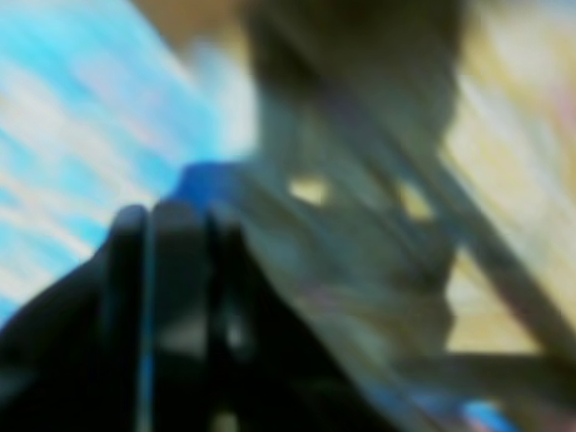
the depth at pixel (x=56, y=128), in m?
Pixel (x=56, y=128) sits about 0.145 meters away.
Pick the farther one: pixel (x=545, y=391) or pixel (x=197, y=28).
Pixel (x=545, y=391) sits farther back.
From the camera's point of view, is pixel (x=212, y=112) more than 0.34 meters away? True or false?
false
What is the distance between the camera and pixel (x=487, y=195), in m?
The camera is 0.155 meters from pixel (x=487, y=195).
Depth of pixel (x=481, y=229) from the viewer, in m?
That's 0.157 meters.
